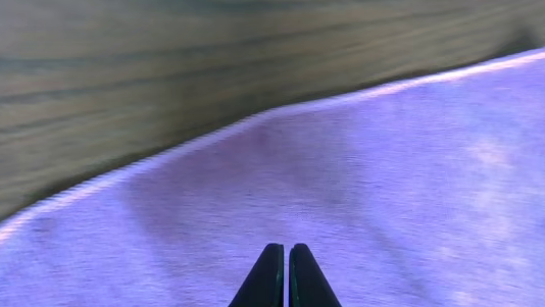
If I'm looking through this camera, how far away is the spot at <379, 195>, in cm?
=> Roughly 16 centimetres.
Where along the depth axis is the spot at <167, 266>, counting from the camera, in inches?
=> It's 6 inches away.
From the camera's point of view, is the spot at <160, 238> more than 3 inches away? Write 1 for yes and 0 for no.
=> 1
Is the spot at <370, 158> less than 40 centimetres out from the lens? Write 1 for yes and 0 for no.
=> 1
